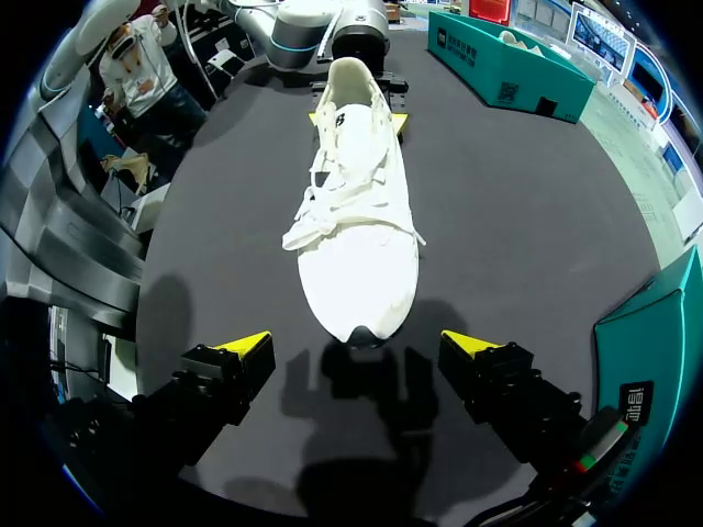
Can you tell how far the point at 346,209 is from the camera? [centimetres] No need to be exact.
17 cm
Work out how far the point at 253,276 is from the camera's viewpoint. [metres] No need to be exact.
0.23 m
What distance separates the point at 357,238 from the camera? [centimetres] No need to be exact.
16 cm
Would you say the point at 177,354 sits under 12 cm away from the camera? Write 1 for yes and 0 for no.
0
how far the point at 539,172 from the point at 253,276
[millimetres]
406 mm
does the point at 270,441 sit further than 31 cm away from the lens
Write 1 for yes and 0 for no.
0
